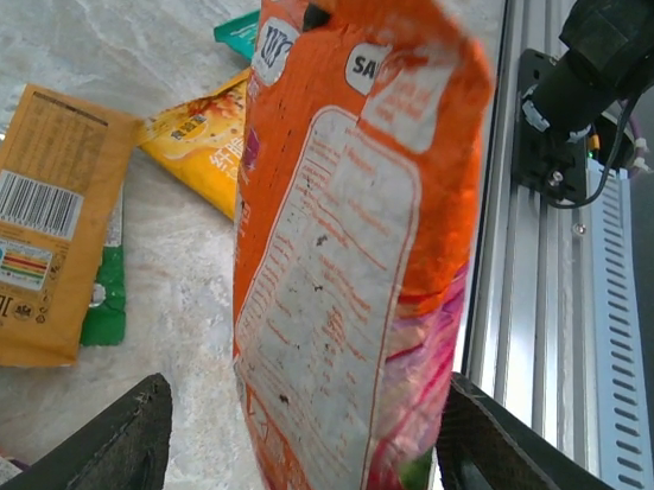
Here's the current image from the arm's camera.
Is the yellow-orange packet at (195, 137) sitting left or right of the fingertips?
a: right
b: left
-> b
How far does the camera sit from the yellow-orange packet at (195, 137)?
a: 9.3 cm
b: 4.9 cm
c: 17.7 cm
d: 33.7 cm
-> d
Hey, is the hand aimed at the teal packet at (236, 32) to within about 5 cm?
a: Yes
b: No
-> b
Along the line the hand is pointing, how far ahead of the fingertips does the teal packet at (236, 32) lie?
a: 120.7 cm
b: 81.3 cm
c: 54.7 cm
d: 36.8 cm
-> d
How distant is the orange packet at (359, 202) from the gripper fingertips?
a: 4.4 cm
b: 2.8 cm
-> a
